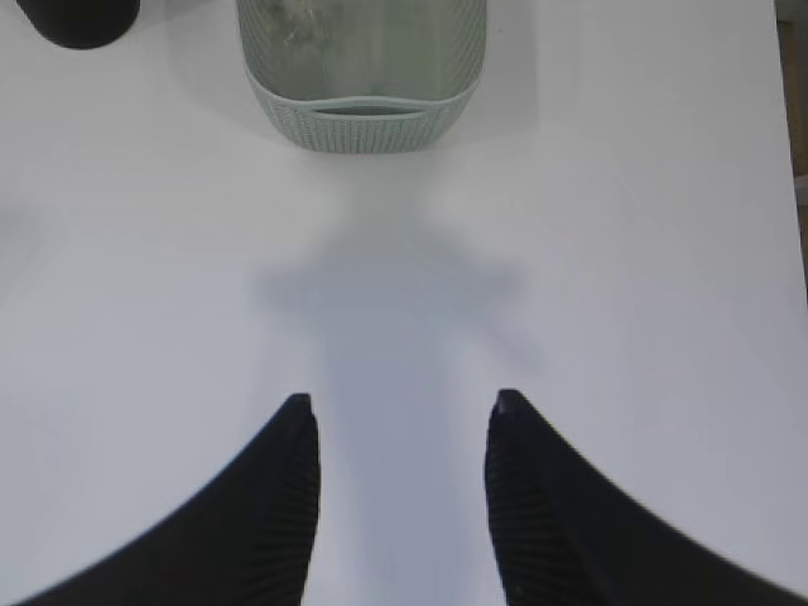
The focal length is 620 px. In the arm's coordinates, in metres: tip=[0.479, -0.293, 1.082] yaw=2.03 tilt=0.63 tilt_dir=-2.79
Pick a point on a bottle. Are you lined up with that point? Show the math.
Bottle: at (73, 24)
Spot straight below the gripper: (358, 404)
Offset right in the image ≈ -0.195 m
Offset up in the image ≈ 0.259 m
Image right, in the arm's axes = (cos(yaw), sin(yaw)) = (cos(2.03), sin(2.03)) = (-0.443, 0.896)
Image up, in the arm's axes = (-sin(yaw), cos(yaw)) = (-0.896, -0.443)
Move = offset right × image right + offset up × image up = -0.195 × (-0.443, 0.896) + 0.259 × (-0.896, -0.443) = (-0.146, -0.289) m
New position = tip + move = (0.479, -0.293) + (-0.146, -0.289) = (0.333, -0.582) m
Distance to move = √((-0.146)² + (-0.289)²) = 0.324 m
Lined up (within 0.02 m)? 0.324 ≥ 0.02, so no
